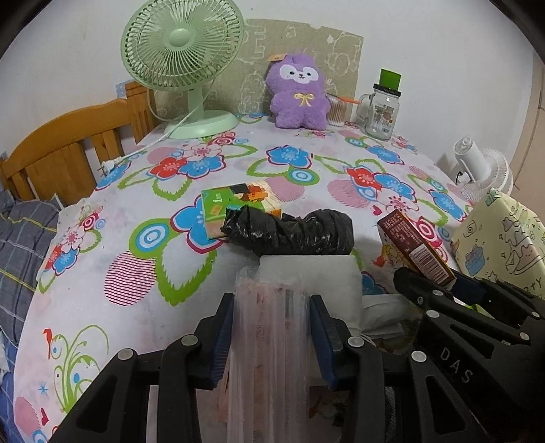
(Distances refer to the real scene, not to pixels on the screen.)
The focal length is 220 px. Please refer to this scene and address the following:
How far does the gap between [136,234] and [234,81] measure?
487 mm

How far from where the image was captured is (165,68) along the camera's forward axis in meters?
0.272

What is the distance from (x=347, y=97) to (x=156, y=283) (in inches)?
25.37

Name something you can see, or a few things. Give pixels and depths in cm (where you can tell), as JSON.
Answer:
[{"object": "clear plastic packet", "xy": [270, 350]}, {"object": "tablecloth", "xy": [133, 215], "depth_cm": 22.3}]

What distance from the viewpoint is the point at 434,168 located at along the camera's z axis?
40.8 cm

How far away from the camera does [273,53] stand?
0.450 m

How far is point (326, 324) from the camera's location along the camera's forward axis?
0.276ft

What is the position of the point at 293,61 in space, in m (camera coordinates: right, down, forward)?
(0.053, -0.403, 0.439)

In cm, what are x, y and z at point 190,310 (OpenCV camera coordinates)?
(-6.2, 6.6, 14.6)

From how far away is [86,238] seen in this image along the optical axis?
0.622ft

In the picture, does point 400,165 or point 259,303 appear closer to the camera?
point 259,303

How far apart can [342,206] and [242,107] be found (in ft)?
1.475

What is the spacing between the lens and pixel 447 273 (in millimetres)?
114

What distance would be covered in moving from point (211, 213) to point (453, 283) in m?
0.208

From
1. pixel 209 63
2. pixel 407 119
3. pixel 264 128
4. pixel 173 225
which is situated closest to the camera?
pixel 173 225

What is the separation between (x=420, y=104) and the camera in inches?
21.19

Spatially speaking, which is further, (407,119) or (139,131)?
(407,119)

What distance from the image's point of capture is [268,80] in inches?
17.39
